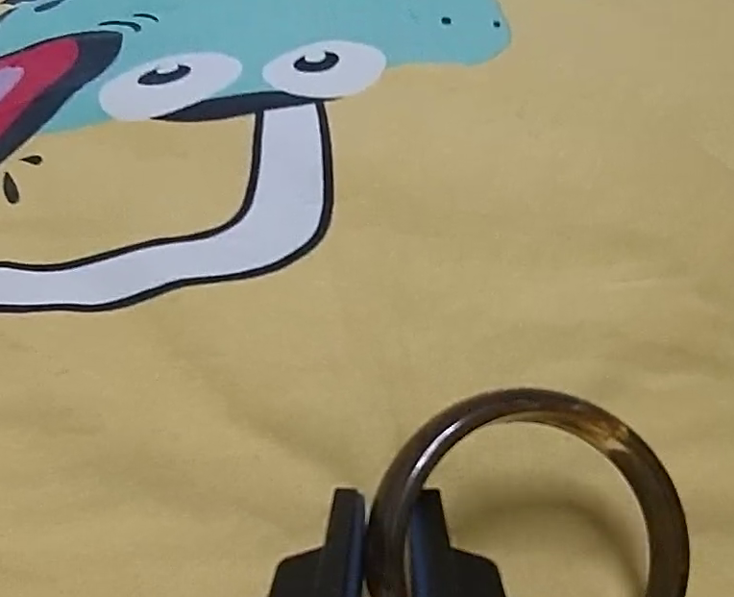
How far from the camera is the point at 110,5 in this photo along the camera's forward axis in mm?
459

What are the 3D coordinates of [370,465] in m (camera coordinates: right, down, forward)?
(0.001, 0.046, 0.157)

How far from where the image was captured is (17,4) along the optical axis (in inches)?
20.75

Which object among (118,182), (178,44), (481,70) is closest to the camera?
(118,182)

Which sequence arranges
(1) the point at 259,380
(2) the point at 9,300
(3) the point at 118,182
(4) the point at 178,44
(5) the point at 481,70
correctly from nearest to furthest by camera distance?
(1) the point at 259,380, (2) the point at 9,300, (3) the point at 118,182, (5) the point at 481,70, (4) the point at 178,44

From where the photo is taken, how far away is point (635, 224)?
21.6cm

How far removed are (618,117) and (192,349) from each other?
23.5 centimetres

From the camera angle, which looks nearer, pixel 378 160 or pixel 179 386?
pixel 179 386

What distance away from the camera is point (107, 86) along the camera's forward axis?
1.054 feet

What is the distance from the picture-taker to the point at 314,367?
0.589 feet

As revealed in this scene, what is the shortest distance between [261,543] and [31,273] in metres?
0.16

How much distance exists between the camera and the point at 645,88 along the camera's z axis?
12.08 inches

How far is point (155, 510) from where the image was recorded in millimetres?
151

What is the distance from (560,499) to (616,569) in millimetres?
25

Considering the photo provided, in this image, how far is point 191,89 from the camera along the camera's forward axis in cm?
30.3

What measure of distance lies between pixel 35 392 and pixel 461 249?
0.16 metres

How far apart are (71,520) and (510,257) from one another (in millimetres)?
169

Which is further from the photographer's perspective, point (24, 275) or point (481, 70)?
point (481, 70)

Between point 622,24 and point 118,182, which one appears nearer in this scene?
point 118,182

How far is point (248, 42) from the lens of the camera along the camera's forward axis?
0.35 metres

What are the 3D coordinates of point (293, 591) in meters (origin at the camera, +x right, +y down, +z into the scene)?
(-0.012, 0.047, 0.087)

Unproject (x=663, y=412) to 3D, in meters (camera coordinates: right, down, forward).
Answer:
(0.091, 0.034, 0.162)

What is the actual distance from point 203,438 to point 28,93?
1.011 ft
